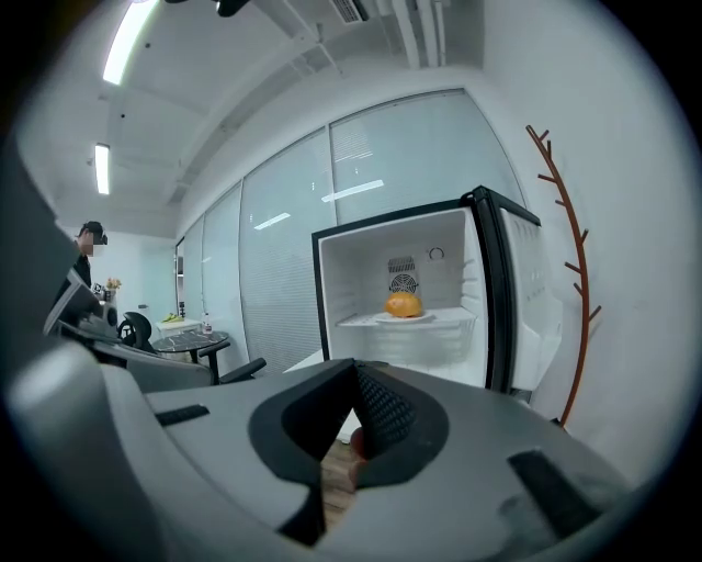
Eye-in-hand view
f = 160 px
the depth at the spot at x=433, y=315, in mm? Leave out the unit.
400
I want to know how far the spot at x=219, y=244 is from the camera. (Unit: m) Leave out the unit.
1.623
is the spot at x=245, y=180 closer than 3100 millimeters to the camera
Yes
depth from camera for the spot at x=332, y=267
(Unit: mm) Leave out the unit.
470
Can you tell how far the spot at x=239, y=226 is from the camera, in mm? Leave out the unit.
1442
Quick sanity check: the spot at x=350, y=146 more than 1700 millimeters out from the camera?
No
